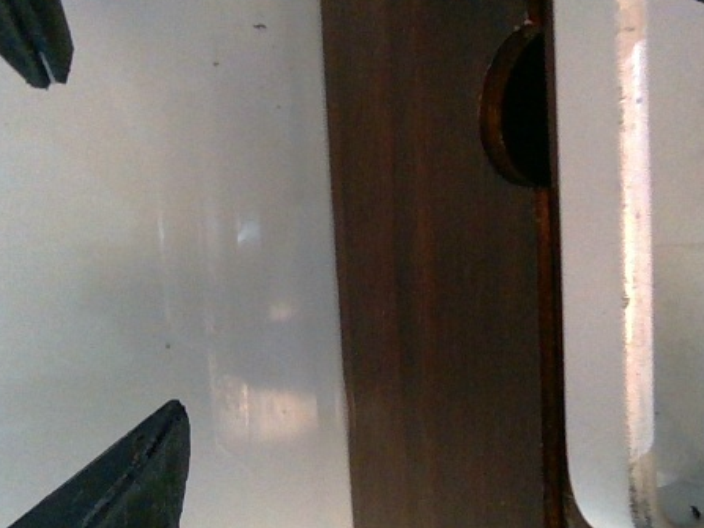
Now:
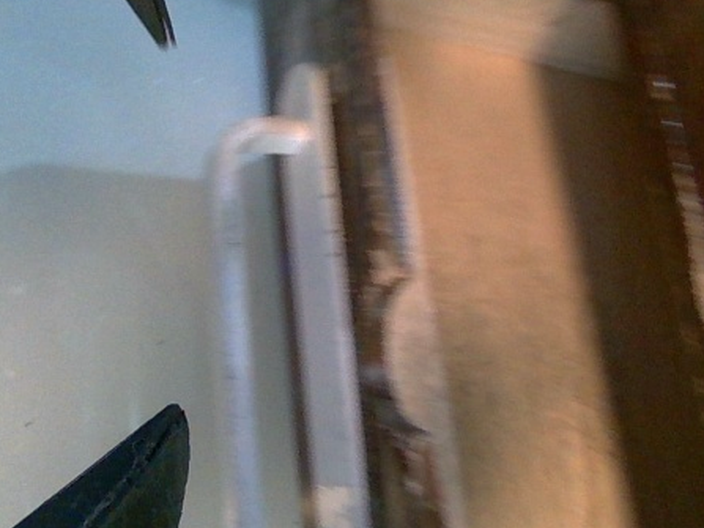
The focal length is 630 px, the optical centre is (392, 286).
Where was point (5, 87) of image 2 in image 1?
out of view
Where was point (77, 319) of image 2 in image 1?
out of view
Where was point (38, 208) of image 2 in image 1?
out of view
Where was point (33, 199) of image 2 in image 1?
out of view
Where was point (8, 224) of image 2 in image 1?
out of view
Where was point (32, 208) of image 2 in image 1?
out of view
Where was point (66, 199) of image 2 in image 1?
out of view
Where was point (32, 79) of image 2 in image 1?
out of view
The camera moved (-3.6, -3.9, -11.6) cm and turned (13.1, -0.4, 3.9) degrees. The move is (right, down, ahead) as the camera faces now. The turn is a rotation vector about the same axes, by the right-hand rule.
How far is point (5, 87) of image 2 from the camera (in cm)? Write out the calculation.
In image 1: out of view, so can't triangulate
Estimated depth ≈ 28.5 cm
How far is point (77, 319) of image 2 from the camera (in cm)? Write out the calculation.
In image 1: out of view, so can't triangulate
Estimated depth ≈ 28.2 cm
